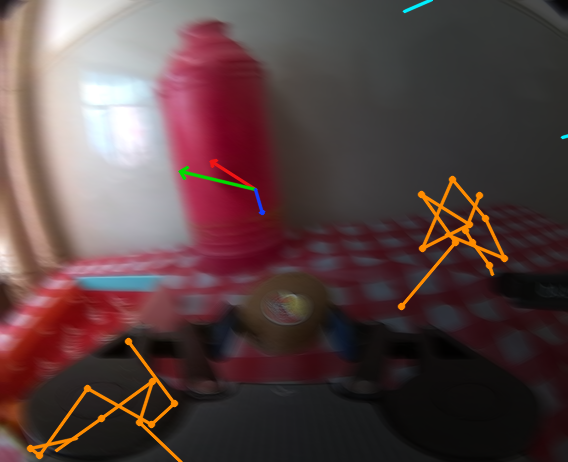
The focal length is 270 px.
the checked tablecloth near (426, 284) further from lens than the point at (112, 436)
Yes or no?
Yes.
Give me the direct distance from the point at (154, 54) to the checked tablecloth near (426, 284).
58.4 cm.
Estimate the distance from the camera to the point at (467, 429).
3.6 cm.
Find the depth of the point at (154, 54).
36.0 cm.
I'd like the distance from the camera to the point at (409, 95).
38.3 cm.
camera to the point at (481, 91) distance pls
35.8 cm.
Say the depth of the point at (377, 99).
39.3 cm.
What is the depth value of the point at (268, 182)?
34.8 cm.
